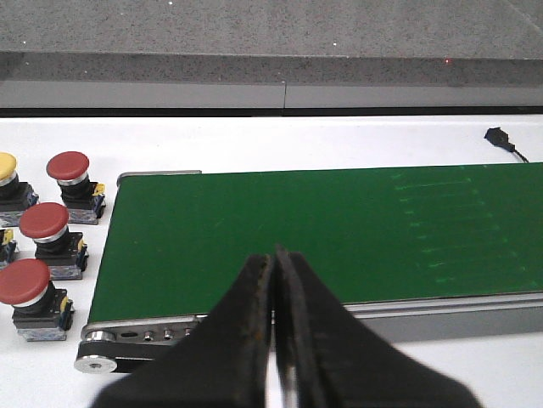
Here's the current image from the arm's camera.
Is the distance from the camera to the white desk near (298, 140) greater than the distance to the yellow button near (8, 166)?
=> yep
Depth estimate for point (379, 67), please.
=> 54.7 centimeters
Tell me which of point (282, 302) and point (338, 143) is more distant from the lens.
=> point (338, 143)
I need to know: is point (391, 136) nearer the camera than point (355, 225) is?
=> nope
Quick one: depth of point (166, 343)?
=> 30.5 centimeters
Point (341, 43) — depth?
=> 55.6 centimeters
